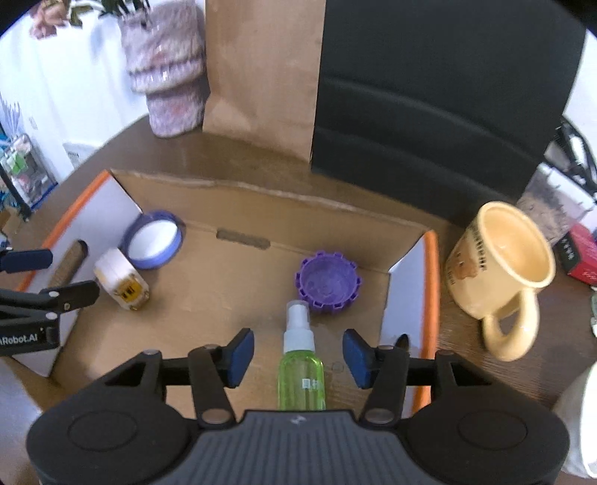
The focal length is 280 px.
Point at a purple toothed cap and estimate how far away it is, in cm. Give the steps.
Position in the image: (328, 282)
Opposite edges: (294, 279), (360, 284)
Size in pixels = √((360 - 294)² + (284 - 279)²) = 66 px
Real size ≈ 5.4 cm
Distance = focal length × real size / size in pixels = 280 × 5.4 / 66 = 22.9 cm
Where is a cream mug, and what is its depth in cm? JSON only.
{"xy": [500, 272], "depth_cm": 17.9}
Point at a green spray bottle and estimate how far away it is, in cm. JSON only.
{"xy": [302, 376], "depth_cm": 17.3}
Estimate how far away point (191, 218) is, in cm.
27.1
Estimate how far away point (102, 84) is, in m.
0.468
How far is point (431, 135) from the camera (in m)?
0.236
